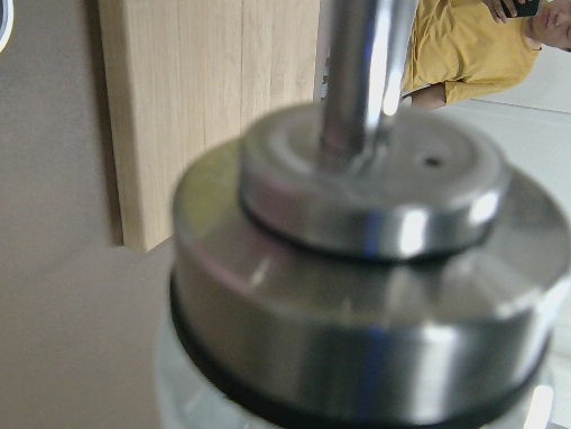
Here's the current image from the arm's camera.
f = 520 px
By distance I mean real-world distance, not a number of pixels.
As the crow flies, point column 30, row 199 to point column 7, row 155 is 2.5 cm.
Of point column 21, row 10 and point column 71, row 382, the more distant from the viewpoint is point column 71, row 382.
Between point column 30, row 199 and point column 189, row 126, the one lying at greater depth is point column 189, row 126.
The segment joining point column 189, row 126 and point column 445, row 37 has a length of 164.6 cm.
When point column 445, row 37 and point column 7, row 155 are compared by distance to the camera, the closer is point column 7, row 155.
